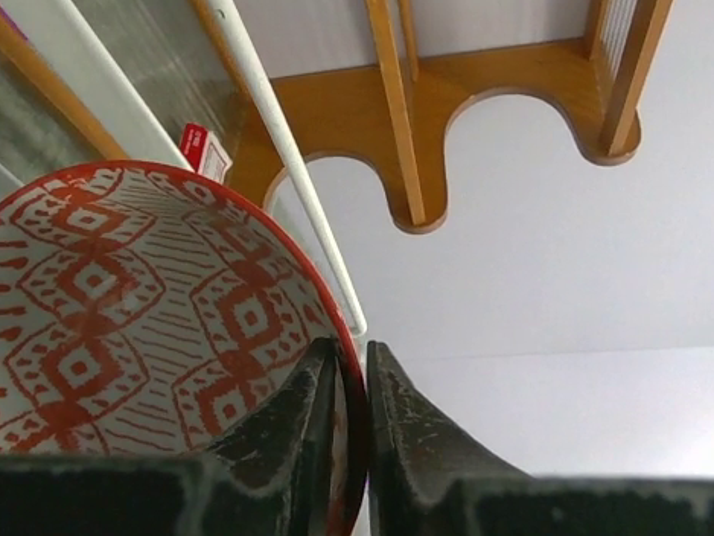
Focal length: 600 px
Q1. I need the actual distance from the point at (x=177, y=194) to the point at (x=142, y=422), not the on-screen one. Measure in cm.
A1. about 7 cm

Q2. How far are the point at (x=221, y=300) and the point at (x=130, y=350) from each other, in cm?
A2. about 3 cm

Q3. From where the camera sits, does the point at (x=614, y=290) lie nearer than the point at (x=221, y=300)?
A3. no

Q4. distance camera the point at (x=130, y=350)
Measure in cm.
A4. about 17 cm

Q5. Along the viewing direction, how far away is the point at (x=177, y=194), in cm?
A5. about 15 cm

Q6. Depth of the point at (x=522, y=305) from the viewer, in cm?
A6. about 85 cm

Q7. From the point at (x=614, y=290), how far is the point at (x=522, y=305), in cm?
A7. about 12 cm

